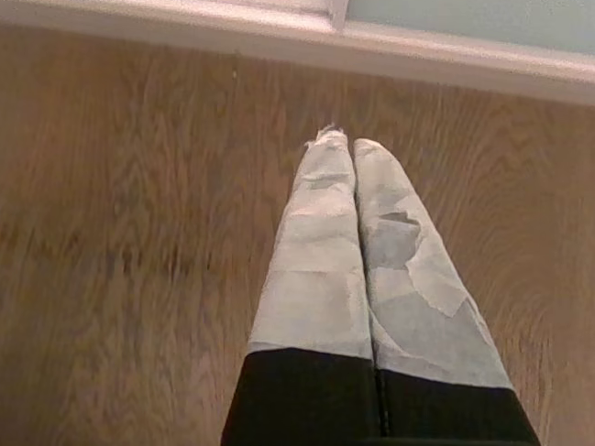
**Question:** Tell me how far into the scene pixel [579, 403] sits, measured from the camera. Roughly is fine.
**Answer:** 647 millimeters

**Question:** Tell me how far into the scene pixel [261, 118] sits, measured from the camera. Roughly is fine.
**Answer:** 702 millimeters

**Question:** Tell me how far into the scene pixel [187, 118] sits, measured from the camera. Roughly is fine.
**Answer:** 699 millimeters

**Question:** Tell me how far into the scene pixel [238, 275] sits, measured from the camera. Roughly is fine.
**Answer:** 663 millimeters

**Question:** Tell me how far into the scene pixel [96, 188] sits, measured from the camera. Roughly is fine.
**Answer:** 677 millimeters

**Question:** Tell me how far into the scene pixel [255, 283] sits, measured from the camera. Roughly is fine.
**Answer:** 653 millimeters

